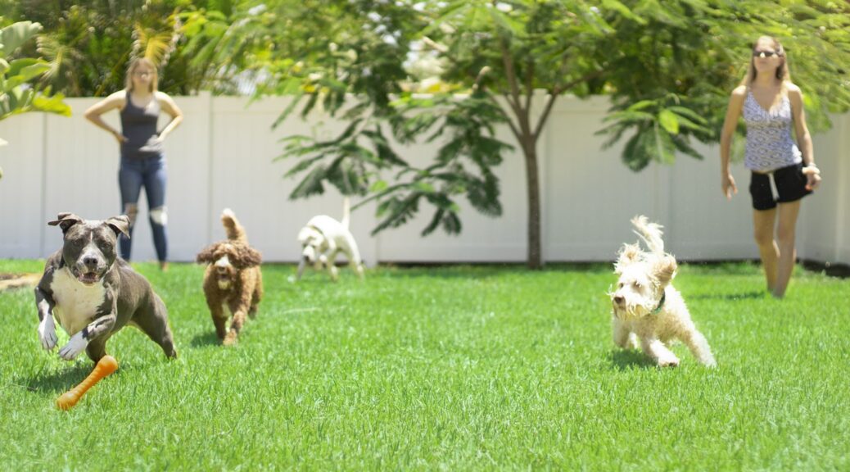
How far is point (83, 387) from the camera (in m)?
3.865
